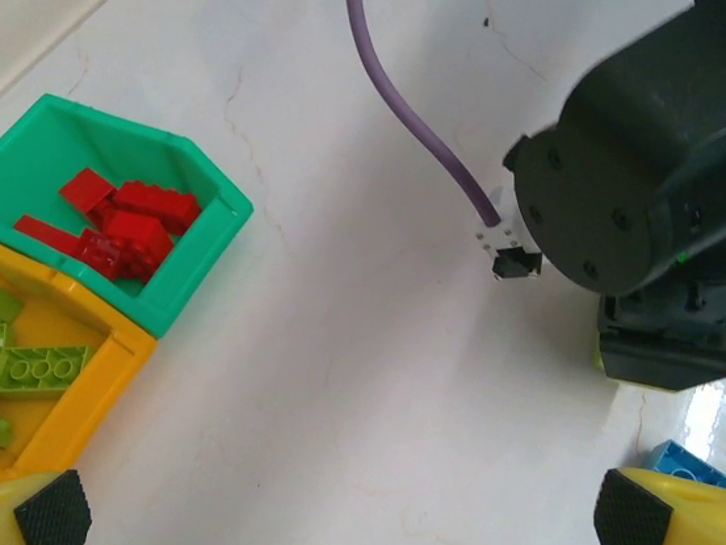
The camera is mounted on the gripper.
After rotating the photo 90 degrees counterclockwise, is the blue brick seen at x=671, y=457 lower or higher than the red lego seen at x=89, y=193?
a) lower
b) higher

b

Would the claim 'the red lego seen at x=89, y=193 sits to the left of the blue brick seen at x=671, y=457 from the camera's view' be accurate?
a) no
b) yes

b

